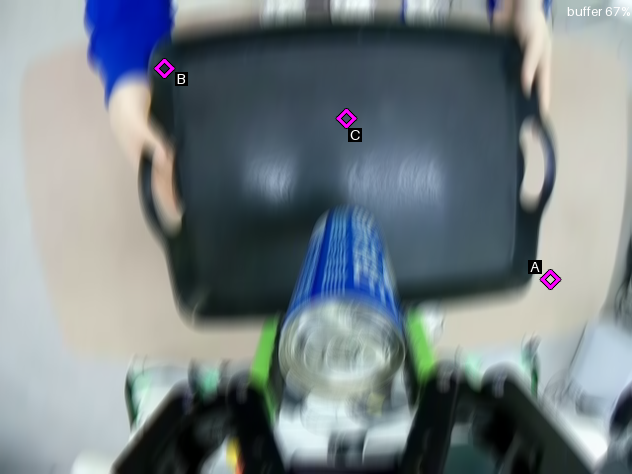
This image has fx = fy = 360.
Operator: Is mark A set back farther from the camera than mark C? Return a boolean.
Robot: true
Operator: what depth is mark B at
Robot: Roughly 30.8cm.
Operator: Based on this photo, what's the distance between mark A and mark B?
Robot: Straight line: 71.3cm.
